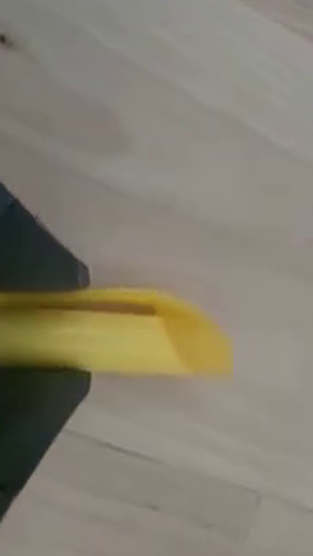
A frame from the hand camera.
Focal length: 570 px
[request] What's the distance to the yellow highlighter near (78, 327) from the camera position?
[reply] 95 millimetres
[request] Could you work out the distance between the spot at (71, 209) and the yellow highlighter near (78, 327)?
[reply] 21 millimetres
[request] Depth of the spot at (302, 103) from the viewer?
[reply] 111 millimetres
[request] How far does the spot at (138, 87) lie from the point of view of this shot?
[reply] 103 millimetres
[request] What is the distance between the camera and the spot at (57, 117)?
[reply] 100 millimetres
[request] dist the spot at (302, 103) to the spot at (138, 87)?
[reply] 32 millimetres
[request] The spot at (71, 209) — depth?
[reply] 101 millimetres
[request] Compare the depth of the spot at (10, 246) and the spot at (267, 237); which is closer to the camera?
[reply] the spot at (10, 246)
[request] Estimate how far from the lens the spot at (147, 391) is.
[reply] 106 millimetres
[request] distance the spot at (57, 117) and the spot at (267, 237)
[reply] 45 millimetres
